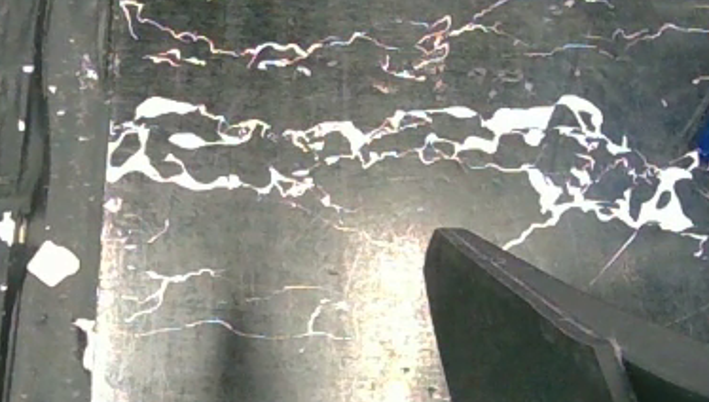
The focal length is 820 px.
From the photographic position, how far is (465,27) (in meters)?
0.380

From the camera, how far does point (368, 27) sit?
375mm

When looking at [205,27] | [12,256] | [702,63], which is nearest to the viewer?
[12,256]

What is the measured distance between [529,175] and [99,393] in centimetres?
20.5

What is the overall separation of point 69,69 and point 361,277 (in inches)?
6.35

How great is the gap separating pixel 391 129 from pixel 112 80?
0.414 feet

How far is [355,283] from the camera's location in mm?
356

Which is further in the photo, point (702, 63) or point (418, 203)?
point (702, 63)

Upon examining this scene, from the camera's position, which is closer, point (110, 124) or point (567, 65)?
point (110, 124)

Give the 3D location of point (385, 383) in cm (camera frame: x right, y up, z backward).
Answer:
(1.1, -7.5, -35.2)

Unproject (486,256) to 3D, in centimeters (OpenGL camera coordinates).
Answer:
(1.9, -0.8, -12.9)

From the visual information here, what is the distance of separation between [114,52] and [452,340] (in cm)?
26.7

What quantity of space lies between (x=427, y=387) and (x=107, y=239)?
147mm

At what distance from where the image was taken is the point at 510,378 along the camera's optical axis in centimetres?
11.6

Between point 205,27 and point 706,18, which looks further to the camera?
point 706,18

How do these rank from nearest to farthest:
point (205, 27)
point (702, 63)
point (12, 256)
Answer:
point (12, 256) < point (205, 27) < point (702, 63)

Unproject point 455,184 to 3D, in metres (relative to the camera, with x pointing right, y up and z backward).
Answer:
(0.042, 0.008, -0.369)

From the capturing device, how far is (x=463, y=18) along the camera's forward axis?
1.249ft

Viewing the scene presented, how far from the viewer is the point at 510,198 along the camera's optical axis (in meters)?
0.370

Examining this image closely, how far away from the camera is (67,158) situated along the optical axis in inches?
13.92

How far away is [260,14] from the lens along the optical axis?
1.212ft

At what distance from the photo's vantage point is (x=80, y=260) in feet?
1.139

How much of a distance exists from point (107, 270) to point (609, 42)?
9.61 inches
